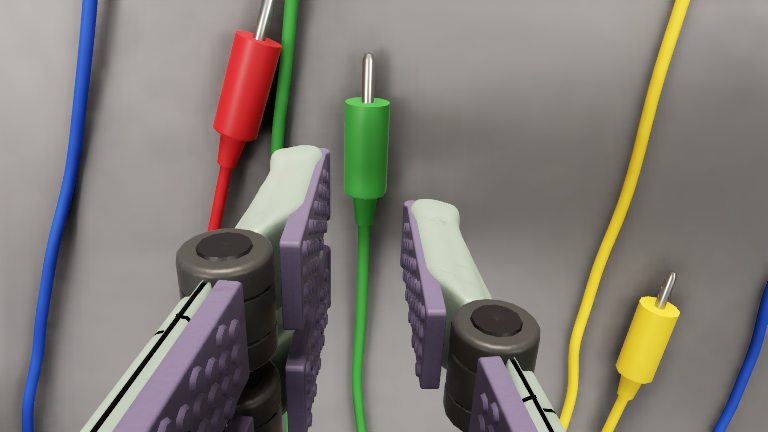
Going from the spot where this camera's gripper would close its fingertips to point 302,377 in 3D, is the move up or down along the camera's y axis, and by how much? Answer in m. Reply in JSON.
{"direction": "down", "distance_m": 0.018}

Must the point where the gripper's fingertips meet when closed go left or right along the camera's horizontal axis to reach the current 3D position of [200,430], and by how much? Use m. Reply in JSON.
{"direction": "left", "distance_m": 0.018}

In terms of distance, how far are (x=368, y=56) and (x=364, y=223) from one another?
1.97 inches

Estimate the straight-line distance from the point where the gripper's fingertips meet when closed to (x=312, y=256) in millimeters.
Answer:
22

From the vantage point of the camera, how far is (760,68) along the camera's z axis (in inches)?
6.82

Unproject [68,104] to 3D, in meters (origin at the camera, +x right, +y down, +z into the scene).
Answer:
(-0.093, -0.033, 0.172)

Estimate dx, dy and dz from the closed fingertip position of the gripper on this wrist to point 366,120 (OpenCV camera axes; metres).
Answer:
(-0.001, -0.038, 0.031)

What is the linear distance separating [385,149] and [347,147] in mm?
11

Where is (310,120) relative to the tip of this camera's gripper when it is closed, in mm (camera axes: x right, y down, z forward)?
(-18, -40, 44)

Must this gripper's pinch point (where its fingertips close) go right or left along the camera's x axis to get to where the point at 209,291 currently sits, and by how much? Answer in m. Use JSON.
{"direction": "left", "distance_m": 0.021}

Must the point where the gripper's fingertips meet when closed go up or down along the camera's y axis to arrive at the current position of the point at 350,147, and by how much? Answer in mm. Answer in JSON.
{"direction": "up", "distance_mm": 31}

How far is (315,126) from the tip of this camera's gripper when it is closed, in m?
0.061

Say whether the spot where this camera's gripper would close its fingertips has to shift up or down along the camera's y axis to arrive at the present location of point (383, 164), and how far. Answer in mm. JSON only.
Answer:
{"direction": "up", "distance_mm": 27}

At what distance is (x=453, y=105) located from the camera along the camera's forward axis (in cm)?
17.5

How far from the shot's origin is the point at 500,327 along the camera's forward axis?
0.096 meters

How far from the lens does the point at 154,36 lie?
165 millimetres

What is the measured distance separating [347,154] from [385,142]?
0.46 inches

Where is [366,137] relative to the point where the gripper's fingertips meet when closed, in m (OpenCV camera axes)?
(-0.001, -0.034, 0.033)

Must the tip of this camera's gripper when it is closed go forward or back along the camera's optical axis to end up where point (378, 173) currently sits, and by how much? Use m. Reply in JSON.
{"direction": "forward", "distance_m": 0.039}

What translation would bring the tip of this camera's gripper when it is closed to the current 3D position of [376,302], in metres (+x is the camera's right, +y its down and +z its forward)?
(0.002, 0.019, 0.070)
